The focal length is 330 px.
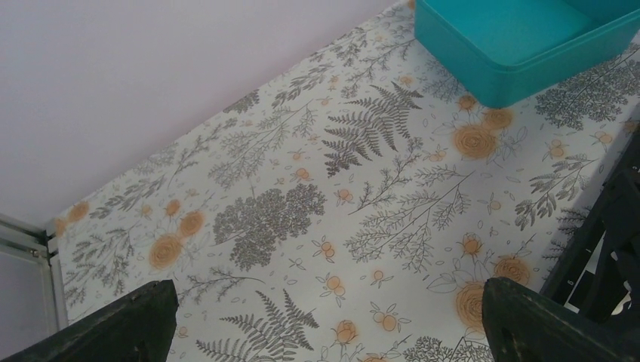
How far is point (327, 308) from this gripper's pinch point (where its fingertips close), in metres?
0.220

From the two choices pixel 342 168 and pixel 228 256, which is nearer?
pixel 228 256

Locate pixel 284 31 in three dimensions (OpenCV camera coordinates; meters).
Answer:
(-0.051, -0.205, 0.447)

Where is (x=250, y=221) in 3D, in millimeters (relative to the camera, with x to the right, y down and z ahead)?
(-79, 46, 363)

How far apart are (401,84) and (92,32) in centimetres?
34.9

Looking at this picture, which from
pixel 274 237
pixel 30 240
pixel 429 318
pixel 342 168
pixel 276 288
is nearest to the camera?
pixel 429 318

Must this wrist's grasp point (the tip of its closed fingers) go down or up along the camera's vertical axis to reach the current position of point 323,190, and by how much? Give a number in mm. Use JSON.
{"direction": "up", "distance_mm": 23}

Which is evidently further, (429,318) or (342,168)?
(342,168)

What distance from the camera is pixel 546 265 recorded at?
0.277 meters

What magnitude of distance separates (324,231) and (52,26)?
0.331m

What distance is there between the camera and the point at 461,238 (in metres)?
0.305

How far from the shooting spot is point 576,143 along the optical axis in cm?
32.6

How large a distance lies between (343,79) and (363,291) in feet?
0.914

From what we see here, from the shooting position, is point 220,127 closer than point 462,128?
No

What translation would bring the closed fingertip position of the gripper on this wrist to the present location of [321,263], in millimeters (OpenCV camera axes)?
(-1, 48, 226)

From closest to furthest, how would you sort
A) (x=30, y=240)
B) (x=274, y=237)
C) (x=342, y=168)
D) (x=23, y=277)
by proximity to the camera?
(x=274, y=237)
(x=342, y=168)
(x=23, y=277)
(x=30, y=240)

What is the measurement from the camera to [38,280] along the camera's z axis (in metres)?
0.411

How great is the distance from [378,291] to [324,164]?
0.153 m

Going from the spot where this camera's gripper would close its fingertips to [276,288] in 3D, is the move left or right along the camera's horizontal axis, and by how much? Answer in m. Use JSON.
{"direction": "left", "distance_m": 0.045}

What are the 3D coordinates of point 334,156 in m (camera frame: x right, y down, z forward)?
(0.016, -0.028, 0.383)

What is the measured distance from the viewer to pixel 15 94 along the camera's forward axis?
33.5cm

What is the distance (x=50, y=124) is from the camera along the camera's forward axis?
14.61 inches

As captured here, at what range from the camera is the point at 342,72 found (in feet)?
1.482

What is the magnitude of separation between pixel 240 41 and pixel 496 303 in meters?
0.428

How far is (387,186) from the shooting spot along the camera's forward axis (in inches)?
13.71

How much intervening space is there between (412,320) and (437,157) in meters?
0.169

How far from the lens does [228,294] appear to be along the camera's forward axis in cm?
32.6
